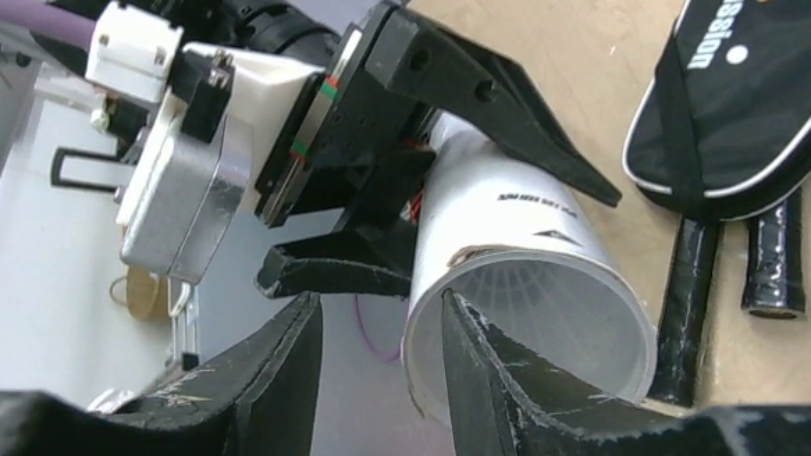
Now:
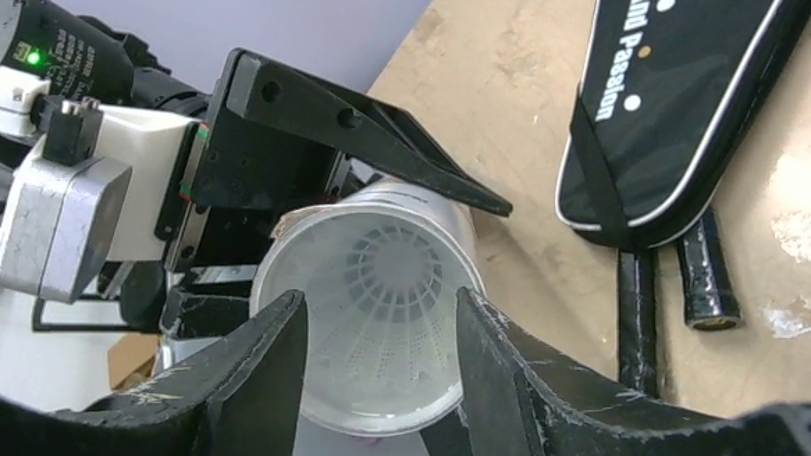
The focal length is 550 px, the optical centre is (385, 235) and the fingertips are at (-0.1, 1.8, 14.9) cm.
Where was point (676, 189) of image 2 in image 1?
[769, 166]
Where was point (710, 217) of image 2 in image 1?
[796, 199]
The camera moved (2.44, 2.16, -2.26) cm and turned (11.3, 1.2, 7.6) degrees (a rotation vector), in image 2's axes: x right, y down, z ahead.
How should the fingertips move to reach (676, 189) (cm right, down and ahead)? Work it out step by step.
Same point in image 1: (769, 166)
Lens distortion: small
With the camera's turn undone = (769, 166) rotated by (-11.3, -1.2, -7.6) degrees = (742, 227)
Disparity in x = 742 - 676 = 66 px
Pixels from centre = 742 - 385 = 357 px
Depth = (focal length * move right - pixels from centre * move ahead) / disparity = (550 * 2.44 - 357 * (-2.26)) / 66 = (1342 - (-806.82)) / 66 = 2148.82 / 66 = 32.6 cm
Right of the camera: about 17.5 cm
Down from the camera: about -2.7 cm
From the fingertips = (right, down, depth) - fingertips = (17.5, -2.7, 32.6) - (-0.1, 1.8, 14.9) = (17.6, -4.5, 17.7) cm
Between the fingers? no
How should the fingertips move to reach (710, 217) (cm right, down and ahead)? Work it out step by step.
Same point in image 1: (796, 199)
Lens distortion: small
With the camera's turn undone = (796, 199) rotated by (-11.3, -1.2, -7.6) degrees = (776, 255)
Disparity in x = 776 - 710 = 66 px
Pixels from centre = 776 - 385 = 391 px
Depth = (focal length * move right - pixels from centre * move ahead) / disparity = (550 * 2.44 - 391 * (-2.26)) / 66 = (1342 - (-883.66)) / 66 = 2225.66 / 66 = 33.7 cm
Right of the camera: about 20.2 cm
Down from the camera: about -1.1 cm
From the fingertips = (right, down, depth) - fingertips = (20.2, -1.1, 33.7) - (-0.1, 1.8, 14.9) = (20.3, -2.9, 18.8) cm
Between the fingers? no
